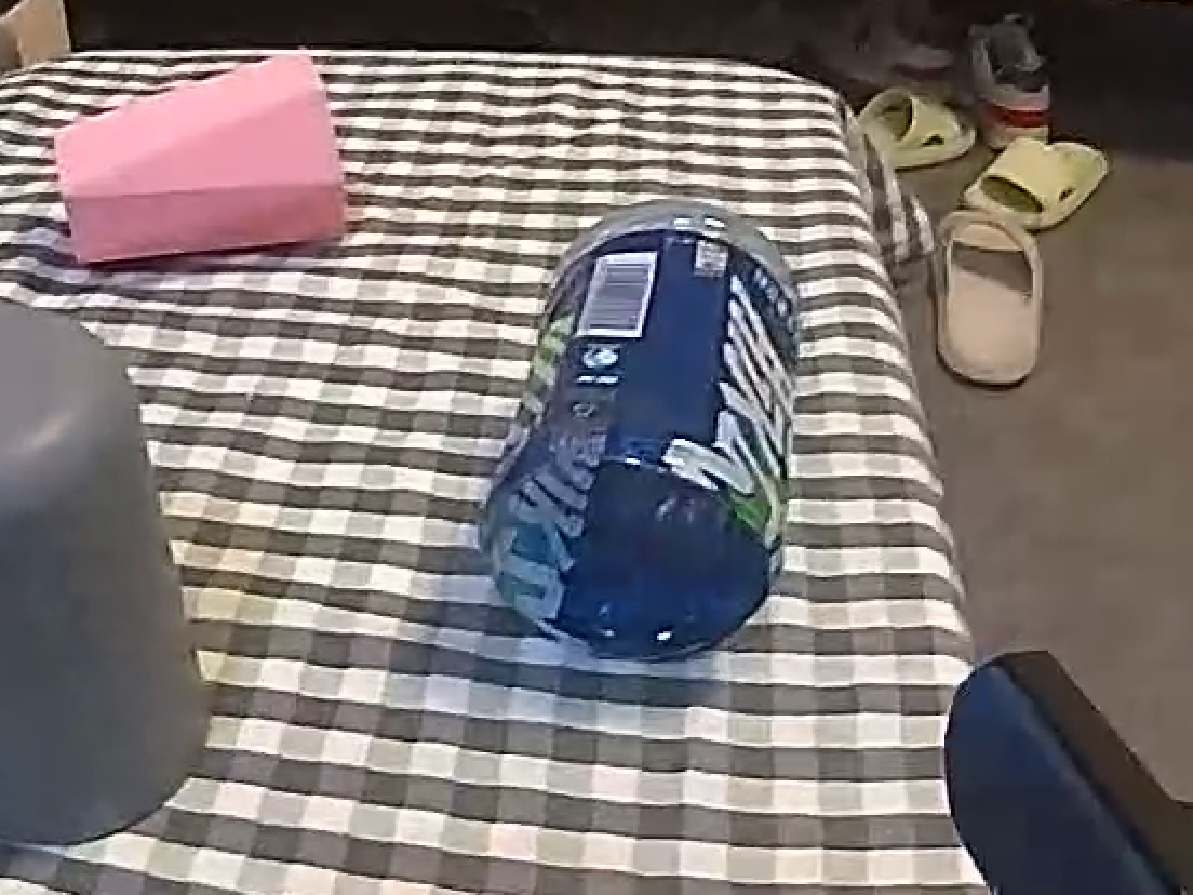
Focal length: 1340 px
### The blue plastic bottle @ (634, 524) or the pink block: which one is nearer the camera?
[a] the blue plastic bottle
[b] the pink block
[a] the blue plastic bottle

### For a two-finger grasp, how wide is the pink block?
[a] 2.3 inches
[b] 1.1 inches
[a] 2.3 inches

